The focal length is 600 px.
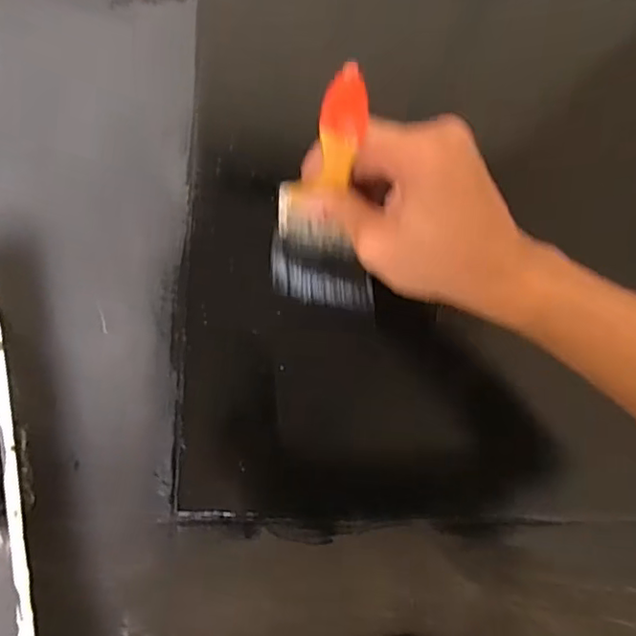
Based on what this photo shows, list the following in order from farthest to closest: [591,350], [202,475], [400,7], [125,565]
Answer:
[400,7] → [202,475] → [125,565] → [591,350]

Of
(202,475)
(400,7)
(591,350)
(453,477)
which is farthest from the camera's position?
(400,7)

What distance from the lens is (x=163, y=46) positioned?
0.445 meters

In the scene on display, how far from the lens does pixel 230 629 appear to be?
0.416 meters

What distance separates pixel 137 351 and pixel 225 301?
204 mm

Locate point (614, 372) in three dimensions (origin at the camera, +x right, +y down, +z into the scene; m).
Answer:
(0.139, 0.025, 0.281)

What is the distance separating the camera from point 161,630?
1.341 feet

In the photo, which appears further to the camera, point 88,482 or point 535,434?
point 535,434

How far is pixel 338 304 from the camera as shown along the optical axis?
441 mm

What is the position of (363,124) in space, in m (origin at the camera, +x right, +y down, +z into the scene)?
(0.022, -0.094, 0.292)

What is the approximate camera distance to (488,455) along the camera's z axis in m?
0.682

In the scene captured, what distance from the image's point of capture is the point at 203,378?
0.624 m

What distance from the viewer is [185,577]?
40.8 centimetres

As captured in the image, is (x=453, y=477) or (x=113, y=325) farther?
(x=453, y=477)

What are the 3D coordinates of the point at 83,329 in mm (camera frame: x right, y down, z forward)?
(-165, 8, 421)

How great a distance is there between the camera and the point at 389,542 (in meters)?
0.423

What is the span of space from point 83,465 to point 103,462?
0.013 metres

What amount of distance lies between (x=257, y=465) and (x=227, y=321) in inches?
6.71

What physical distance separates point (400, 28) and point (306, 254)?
998mm

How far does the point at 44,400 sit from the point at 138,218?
14.3cm

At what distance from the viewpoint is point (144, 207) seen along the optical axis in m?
0.430

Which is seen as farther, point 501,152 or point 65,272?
point 501,152

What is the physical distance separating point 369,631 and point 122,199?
35.3 cm
